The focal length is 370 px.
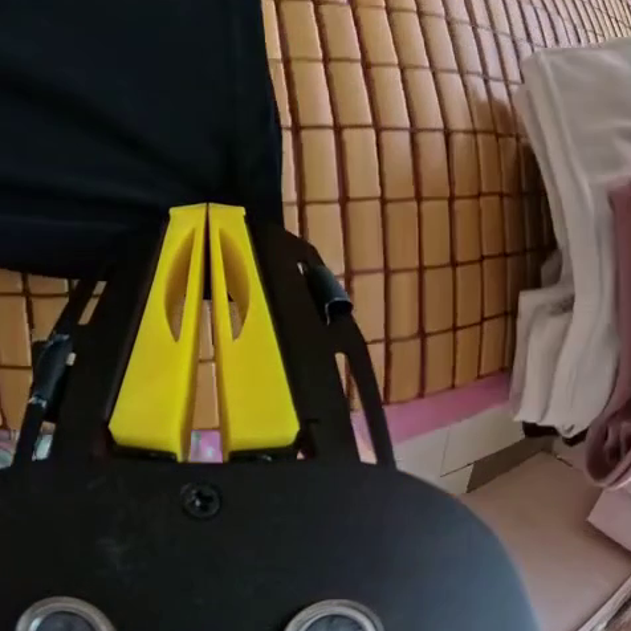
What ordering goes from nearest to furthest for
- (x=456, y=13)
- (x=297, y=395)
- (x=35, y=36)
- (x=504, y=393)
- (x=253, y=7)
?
(x=297, y=395)
(x=35, y=36)
(x=253, y=7)
(x=456, y=13)
(x=504, y=393)

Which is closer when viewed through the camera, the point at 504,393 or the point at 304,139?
the point at 304,139

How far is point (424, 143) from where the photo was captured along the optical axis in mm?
205

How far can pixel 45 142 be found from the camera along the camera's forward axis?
0.12 m

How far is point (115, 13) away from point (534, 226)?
301 mm

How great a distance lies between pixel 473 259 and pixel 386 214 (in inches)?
2.80

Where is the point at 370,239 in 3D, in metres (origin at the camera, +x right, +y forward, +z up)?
(0.031, 0.206, 0.040)

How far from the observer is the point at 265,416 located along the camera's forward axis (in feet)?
0.23

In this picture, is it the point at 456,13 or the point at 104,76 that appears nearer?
the point at 104,76

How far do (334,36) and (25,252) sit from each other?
0.20 m

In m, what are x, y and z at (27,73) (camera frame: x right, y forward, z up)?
(-0.128, 0.109, 0.106)

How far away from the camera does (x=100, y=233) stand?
5.69 inches

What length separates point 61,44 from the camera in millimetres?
112

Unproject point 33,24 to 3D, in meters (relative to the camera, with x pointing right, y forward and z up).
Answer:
(-0.129, 0.103, 0.135)

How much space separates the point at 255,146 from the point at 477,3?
21.5 cm

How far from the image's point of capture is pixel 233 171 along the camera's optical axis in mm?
160

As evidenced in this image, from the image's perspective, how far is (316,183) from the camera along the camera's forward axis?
18.7 centimetres

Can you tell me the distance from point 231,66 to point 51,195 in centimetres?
10.8

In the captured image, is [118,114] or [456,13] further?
[456,13]

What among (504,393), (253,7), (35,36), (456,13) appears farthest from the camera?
(504,393)

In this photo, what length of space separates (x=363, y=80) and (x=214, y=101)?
91mm

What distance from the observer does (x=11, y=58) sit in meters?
0.10

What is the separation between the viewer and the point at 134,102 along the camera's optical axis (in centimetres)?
13.4
